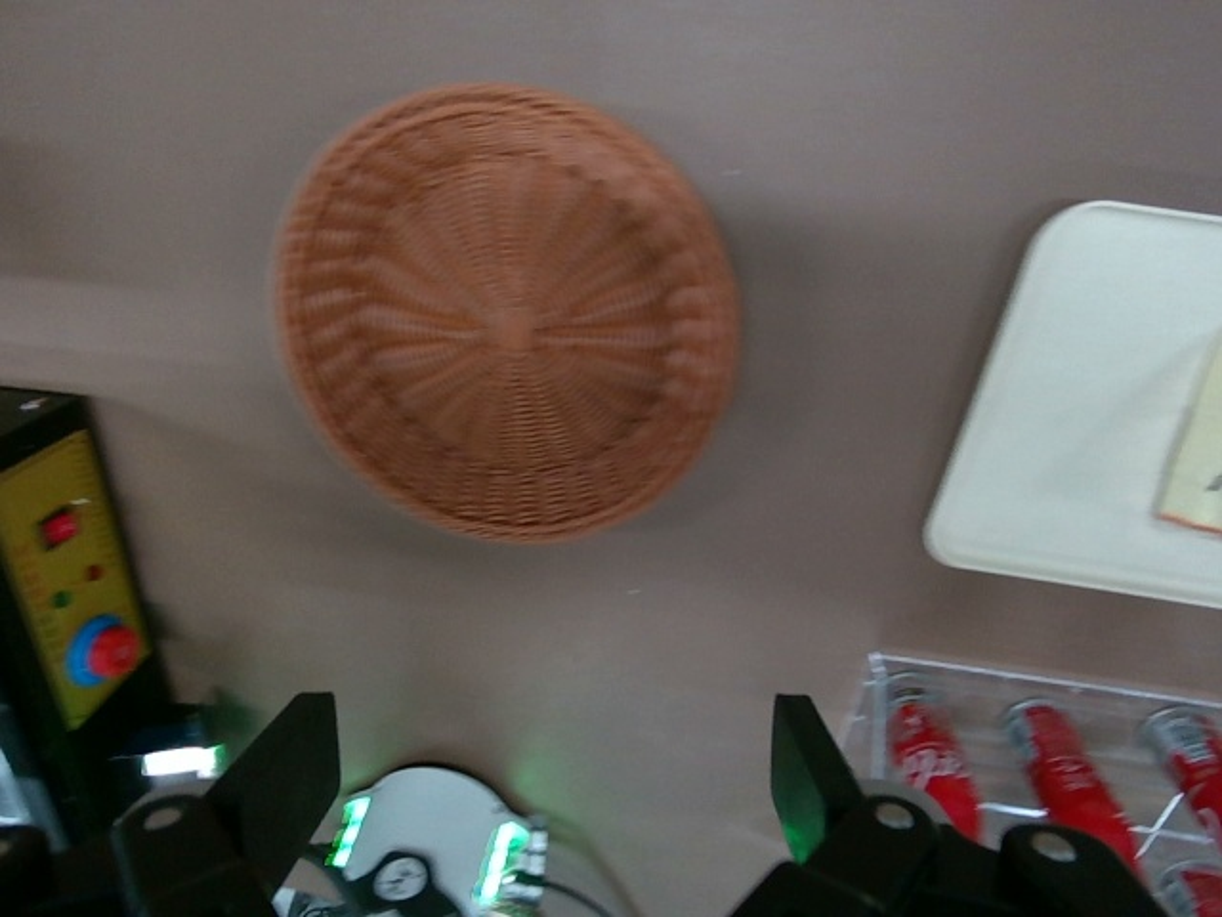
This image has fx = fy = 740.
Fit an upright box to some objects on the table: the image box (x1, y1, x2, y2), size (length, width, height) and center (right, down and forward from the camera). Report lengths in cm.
round wicker basket: [277, 84, 739, 543], [28.3, 28.3, 5.4], [-6.6, -8.6, 49.2] cm

